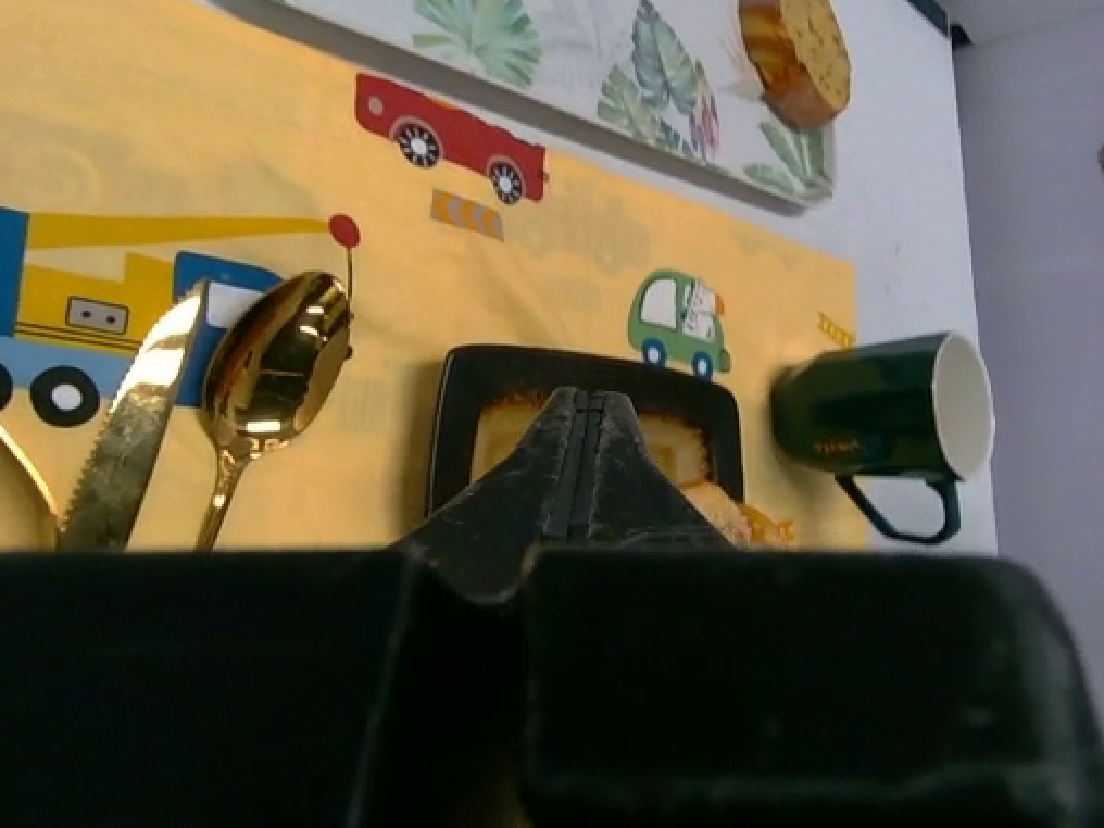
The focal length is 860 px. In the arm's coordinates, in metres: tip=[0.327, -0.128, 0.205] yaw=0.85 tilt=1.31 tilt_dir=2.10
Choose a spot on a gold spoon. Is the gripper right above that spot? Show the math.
Gold spoon: at (274, 370)
Spot straight below the gripper: (162, 473)
Error right in the image ≈ 0.021 m
Error up in the image ≈ 0.033 m
Image right, in the arm's axes = (cos(yaw), sin(yaw)) = (cos(0.85), sin(0.85)) = (0.660, 0.751)
Image up, in the arm's axes = (-sin(yaw), cos(yaw)) = (-0.751, 0.660)
Move = error right × image right + error up × image up = 0.021 × (0.660, 0.751) + 0.033 × (-0.751, 0.660) = (-0.011, 0.038) m
New position = tip + move = (0.327, -0.128) + (-0.011, 0.038) = (0.316, -0.090) m
Length of the move = √((-0.011)² + 0.038²) = 0.040 m
Lined up (within 0.02 m)? 0.040 ≥ 0.02, so no
